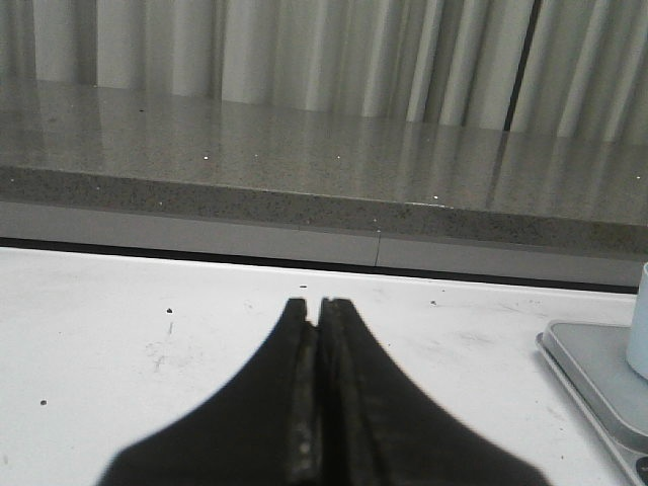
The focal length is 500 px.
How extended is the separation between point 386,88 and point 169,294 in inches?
32.14

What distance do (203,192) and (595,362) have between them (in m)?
0.416

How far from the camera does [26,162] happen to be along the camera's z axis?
0.557m

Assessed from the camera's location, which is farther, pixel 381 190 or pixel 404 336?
pixel 381 190

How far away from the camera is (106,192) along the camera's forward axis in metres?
0.556

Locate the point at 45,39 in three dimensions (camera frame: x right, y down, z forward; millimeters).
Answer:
(-586, -378, 1049)

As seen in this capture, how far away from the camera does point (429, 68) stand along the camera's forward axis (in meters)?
1.147

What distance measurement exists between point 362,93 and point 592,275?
68.9cm

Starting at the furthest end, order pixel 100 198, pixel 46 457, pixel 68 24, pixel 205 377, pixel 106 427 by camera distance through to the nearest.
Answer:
pixel 68 24, pixel 100 198, pixel 205 377, pixel 106 427, pixel 46 457

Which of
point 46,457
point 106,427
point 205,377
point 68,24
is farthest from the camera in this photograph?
point 68,24

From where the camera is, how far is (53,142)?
0.644 metres

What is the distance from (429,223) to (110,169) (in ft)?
1.219

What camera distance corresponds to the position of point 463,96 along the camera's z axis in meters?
1.177

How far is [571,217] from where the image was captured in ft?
1.937

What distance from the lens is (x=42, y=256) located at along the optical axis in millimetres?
554

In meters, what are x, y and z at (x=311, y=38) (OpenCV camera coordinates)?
(-0.030, -0.398, 1.094)

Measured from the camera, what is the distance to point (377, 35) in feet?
3.606

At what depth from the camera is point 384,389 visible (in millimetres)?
79

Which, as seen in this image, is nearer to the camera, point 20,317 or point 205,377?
point 205,377

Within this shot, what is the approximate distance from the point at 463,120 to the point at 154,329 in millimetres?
975

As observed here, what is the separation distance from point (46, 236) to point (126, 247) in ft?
0.290

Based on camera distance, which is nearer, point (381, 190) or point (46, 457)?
point (46, 457)

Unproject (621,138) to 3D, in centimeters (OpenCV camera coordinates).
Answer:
(72.9, -20.3, 123.3)
